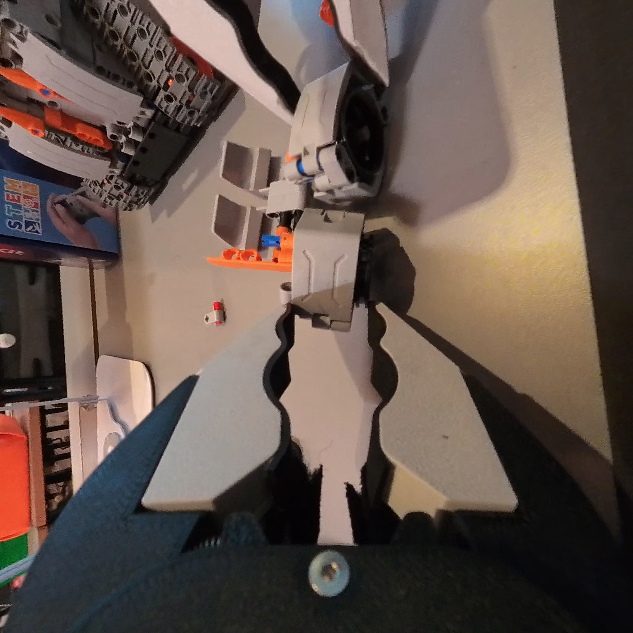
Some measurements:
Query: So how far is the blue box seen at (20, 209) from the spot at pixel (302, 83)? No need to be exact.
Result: 12 inches.
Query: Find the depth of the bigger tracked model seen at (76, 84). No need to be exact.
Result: 8 inches.
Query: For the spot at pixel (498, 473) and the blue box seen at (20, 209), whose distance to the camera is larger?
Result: The blue box seen at (20, 209).
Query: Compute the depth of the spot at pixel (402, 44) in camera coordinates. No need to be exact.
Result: 6 inches.
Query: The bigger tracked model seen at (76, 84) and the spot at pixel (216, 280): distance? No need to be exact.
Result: 5 inches.
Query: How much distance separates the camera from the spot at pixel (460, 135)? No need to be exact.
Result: 5 inches.
